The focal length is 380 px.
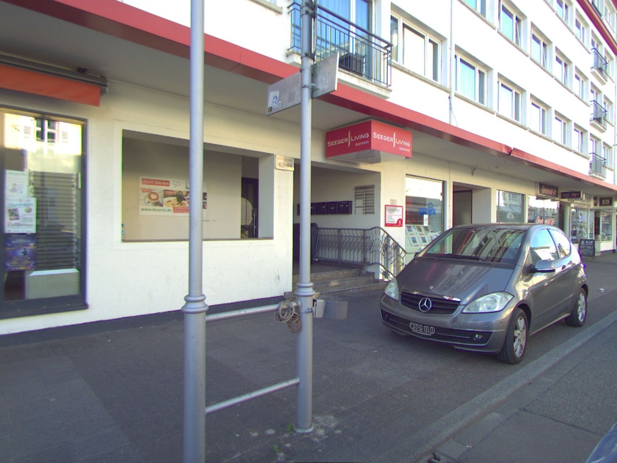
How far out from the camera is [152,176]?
25.0 feet

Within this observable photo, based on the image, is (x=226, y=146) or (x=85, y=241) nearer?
(x=85, y=241)

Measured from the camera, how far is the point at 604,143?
22358 mm

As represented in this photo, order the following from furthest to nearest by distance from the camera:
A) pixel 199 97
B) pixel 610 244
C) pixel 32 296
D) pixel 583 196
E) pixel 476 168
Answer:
pixel 610 244 > pixel 583 196 > pixel 476 168 > pixel 32 296 > pixel 199 97

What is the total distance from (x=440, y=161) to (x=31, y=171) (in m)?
9.21

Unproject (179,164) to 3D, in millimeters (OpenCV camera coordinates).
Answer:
(-2622, -1309, 7933)

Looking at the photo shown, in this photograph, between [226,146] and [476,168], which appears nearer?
[226,146]

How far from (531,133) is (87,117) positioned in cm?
1542

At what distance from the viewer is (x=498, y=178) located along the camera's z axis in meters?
13.0

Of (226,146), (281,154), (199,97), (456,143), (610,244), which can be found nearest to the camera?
(199,97)

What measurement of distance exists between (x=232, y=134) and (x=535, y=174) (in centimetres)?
1246

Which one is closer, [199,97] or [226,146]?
[199,97]

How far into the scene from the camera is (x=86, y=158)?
5.15 metres

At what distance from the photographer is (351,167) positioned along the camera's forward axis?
868cm

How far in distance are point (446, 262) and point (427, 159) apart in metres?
5.88

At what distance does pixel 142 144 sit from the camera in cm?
749

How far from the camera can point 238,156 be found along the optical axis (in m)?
8.78

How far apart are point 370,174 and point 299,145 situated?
249cm

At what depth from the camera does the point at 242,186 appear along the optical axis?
346 inches

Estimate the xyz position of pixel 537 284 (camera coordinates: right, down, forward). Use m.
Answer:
(2.76, 0.61, 4.51)

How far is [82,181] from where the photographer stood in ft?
17.0

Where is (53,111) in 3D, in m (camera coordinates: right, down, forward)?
(-3.17, -1.43, 4.88)

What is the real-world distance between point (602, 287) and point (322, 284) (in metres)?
7.46
